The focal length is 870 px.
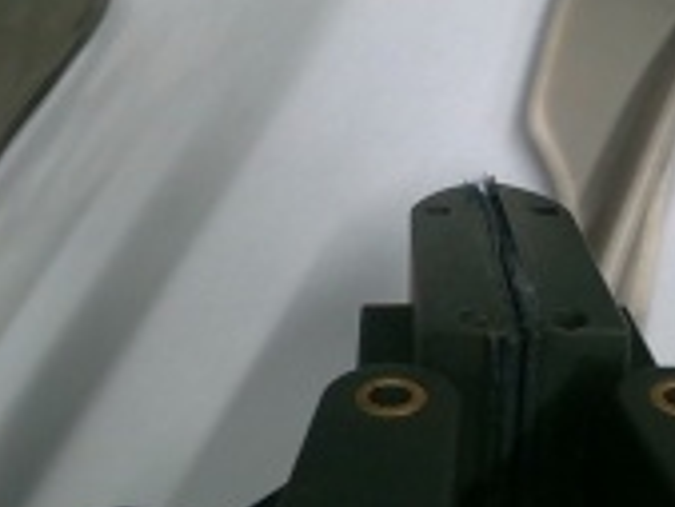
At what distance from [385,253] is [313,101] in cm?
2.6

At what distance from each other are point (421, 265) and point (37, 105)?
0.069 m

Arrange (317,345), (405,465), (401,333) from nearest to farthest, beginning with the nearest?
(405,465) < (401,333) < (317,345)

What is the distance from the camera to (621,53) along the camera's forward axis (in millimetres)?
128

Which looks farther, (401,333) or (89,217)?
(89,217)

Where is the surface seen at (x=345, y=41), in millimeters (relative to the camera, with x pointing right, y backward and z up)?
(1, -130, 32)

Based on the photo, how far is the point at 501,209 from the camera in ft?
0.309

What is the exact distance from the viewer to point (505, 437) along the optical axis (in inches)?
3.04

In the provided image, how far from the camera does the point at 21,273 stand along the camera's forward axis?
0.394 feet

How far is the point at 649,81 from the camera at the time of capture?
0.126 metres

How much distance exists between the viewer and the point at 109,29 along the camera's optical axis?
0.132 meters

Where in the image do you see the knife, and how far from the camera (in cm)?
(609, 93), 12.6 cm

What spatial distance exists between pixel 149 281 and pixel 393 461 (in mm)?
64

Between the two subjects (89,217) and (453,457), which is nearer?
(453,457)

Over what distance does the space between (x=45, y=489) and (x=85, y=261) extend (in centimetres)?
2.9

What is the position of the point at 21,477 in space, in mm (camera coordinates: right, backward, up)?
(-39, -112, -28)

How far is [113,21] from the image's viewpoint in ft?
0.434

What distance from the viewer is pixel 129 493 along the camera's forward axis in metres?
0.111
